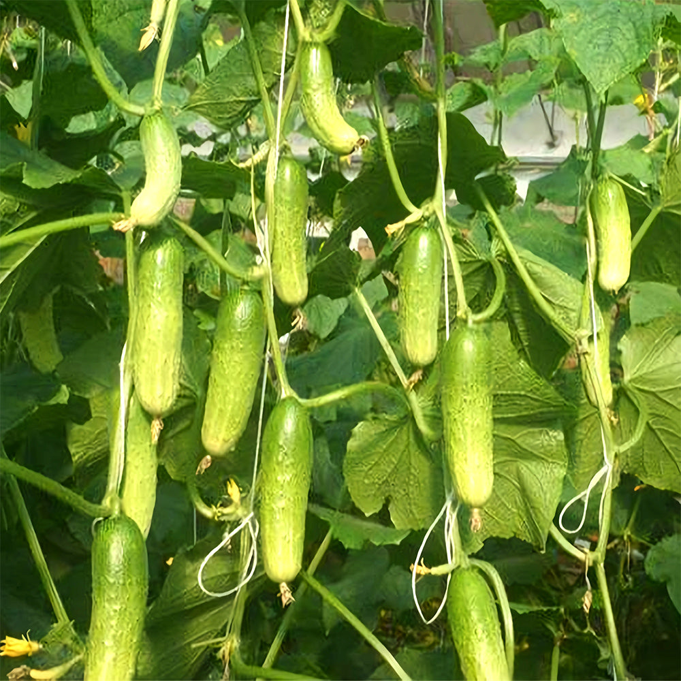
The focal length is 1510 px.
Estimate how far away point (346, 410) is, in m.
1.61
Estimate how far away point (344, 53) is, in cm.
117.4
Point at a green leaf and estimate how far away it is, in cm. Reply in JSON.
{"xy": [523, 485], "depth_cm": 119.3}
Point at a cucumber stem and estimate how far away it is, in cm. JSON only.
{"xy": [293, 606], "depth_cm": 132.3}
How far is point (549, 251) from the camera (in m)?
1.47
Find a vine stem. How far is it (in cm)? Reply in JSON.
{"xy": [524, 272], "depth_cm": 121.9}
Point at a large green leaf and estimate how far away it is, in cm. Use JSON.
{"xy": [239, 75], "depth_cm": 119.4}
